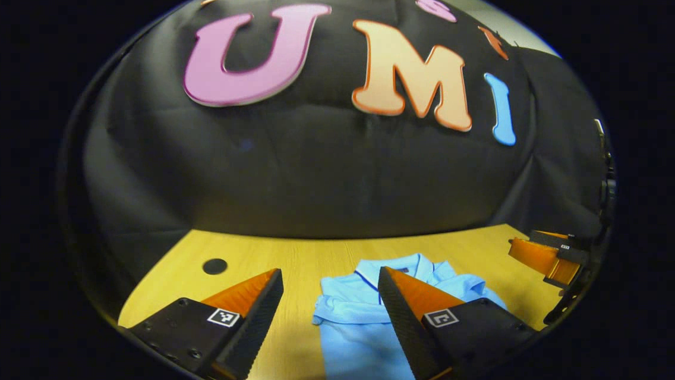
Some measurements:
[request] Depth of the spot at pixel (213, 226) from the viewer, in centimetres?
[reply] 36.5 cm
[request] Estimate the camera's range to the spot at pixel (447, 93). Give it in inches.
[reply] 13.3 in
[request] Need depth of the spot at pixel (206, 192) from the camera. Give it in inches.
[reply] 12.8 in
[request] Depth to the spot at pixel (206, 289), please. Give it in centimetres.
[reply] 21.5 cm
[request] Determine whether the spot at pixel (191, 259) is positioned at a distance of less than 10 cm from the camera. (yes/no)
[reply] no
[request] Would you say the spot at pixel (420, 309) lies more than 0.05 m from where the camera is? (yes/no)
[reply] yes
